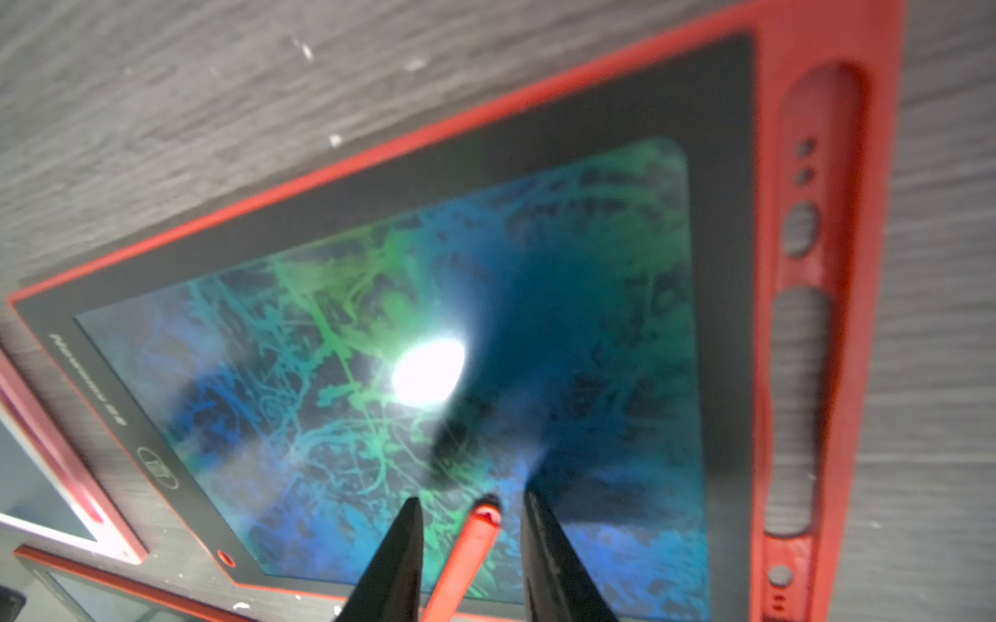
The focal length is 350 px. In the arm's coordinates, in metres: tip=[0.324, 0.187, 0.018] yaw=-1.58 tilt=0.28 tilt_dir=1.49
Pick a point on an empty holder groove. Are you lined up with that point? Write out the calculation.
Empty holder groove: pixel (797, 404)
Going straight down, the gripper lands at: (492, 499)
Error right in the image ~ 0.060 m
Error up in the image ~ 0.044 m
Image right, in the arm's axes = (cos(yaw), sin(yaw)) = (cos(-1.58), sin(-1.58)) = (-0.009, -1.000)
Image up, in the arm's axes = (-sin(yaw), cos(yaw)) = (1.000, -0.009)
Move = error right * image right + error up * image up = 0.060 * (-0.009, -1.000) + 0.044 * (1.000, -0.009) = (0.043, -0.060) m
Target = tip + move = (0.324, 0.187) + (0.043, -0.060) = (0.367, 0.127) m
Distance to move = sqrt(0.043**2 + (-0.060)**2) = 0.074 m
Lined up (within 0.02 m)? 0.074 >= 0.02, so no
